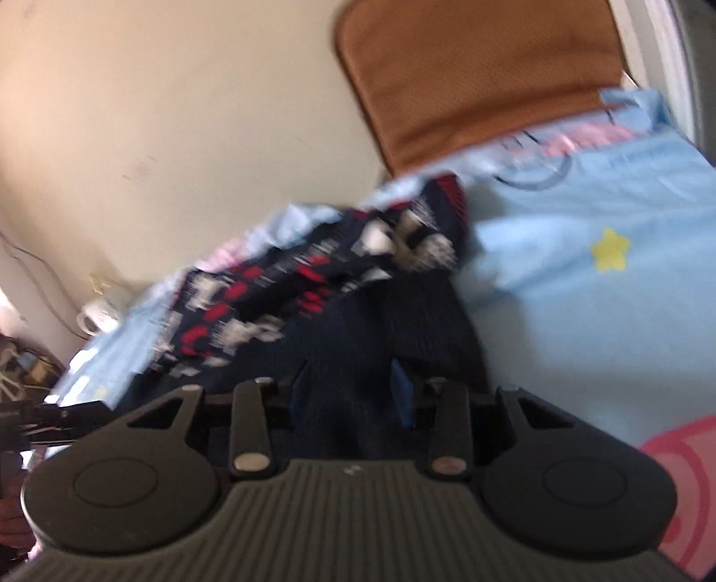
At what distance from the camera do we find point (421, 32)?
0.31 meters

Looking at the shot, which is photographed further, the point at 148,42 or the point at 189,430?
the point at 148,42

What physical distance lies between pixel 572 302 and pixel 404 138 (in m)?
0.33

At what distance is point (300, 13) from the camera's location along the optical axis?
0.33 metres

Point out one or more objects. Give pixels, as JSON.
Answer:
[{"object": "sweater", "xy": [313, 278]}]

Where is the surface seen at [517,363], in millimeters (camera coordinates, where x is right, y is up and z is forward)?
(81, -36, 144)

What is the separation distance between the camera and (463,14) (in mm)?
278

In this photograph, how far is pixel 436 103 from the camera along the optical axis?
1.189ft

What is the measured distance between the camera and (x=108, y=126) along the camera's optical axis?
443mm

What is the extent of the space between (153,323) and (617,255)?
59.1cm

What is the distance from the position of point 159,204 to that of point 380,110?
0.43m

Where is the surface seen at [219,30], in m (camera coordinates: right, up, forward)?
(-0.184, 0.366, 0.342)

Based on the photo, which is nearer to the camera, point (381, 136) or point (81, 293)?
point (381, 136)

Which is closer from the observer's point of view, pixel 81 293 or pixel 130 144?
pixel 130 144

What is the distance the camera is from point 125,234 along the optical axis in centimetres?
59.4

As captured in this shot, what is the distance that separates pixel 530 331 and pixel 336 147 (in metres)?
0.38

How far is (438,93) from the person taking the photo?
0.35m

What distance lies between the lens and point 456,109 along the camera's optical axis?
1.168 ft
